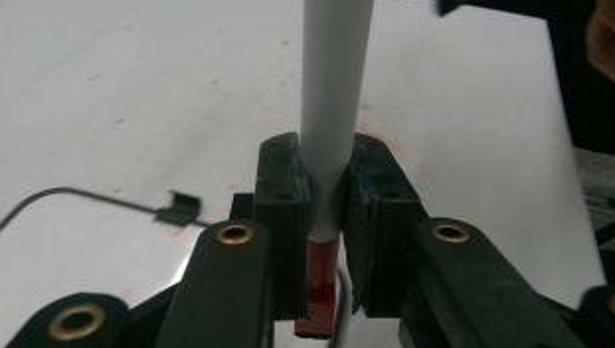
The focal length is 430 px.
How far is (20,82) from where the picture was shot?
11.14 inches

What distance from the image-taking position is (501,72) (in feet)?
1.100

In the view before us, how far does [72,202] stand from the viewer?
0.206 meters

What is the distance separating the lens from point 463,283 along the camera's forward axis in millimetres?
64

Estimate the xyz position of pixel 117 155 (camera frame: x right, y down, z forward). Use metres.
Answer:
(-0.106, -0.010, 0.238)

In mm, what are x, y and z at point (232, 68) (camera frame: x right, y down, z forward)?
(-54, -76, 313)

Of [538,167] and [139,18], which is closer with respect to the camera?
[538,167]

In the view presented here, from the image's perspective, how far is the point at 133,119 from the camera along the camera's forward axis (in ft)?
0.860

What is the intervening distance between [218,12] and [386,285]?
13.62 inches

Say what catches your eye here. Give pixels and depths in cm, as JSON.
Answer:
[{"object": "marker", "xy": [333, 80], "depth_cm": 8.5}]

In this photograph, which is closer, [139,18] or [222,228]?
[222,228]

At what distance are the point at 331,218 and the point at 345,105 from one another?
30 millimetres

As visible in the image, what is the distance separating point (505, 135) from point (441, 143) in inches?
1.74

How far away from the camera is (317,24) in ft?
0.261

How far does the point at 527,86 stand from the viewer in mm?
323

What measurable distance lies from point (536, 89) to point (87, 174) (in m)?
0.305

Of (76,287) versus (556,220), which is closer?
(76,287)

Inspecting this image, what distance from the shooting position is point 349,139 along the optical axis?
9.6 centimetres
